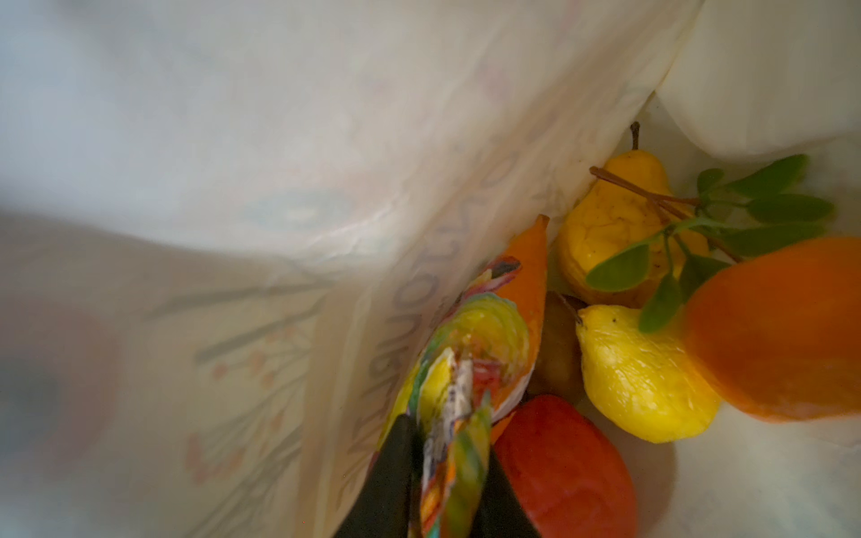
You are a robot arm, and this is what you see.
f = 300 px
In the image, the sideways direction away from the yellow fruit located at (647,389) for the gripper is left.
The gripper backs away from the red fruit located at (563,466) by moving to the left.
